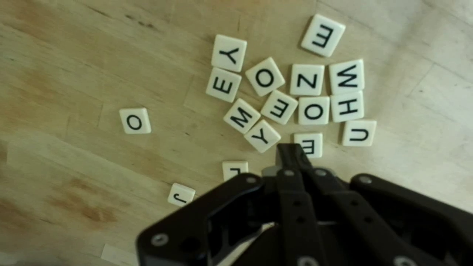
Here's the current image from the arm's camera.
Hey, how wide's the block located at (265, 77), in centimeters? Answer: Around 1.9 centimeters, I'd say.
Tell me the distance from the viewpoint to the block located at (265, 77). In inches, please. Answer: Around 6.6 inches.
